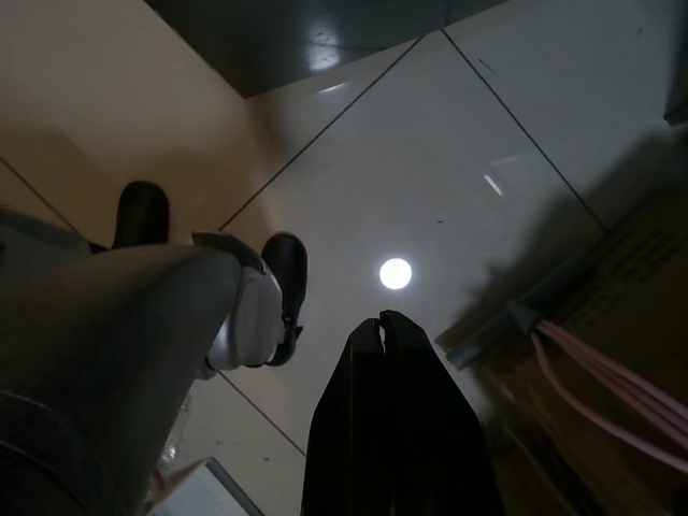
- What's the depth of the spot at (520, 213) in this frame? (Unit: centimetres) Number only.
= 60.5
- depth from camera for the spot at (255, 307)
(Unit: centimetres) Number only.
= 30.2
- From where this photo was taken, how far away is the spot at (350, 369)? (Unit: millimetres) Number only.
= 82
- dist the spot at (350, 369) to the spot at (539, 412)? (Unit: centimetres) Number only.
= 46.5
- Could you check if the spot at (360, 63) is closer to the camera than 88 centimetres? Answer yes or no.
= yes
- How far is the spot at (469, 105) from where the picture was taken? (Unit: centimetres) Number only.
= 58.2
